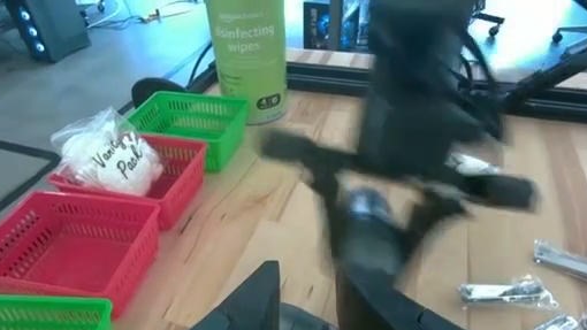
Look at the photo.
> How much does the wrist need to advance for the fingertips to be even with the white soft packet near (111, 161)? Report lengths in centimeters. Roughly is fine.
31
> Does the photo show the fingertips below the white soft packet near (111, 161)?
yes
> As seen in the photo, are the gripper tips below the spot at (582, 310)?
no
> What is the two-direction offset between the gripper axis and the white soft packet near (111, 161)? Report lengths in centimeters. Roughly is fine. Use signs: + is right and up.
-20, -4
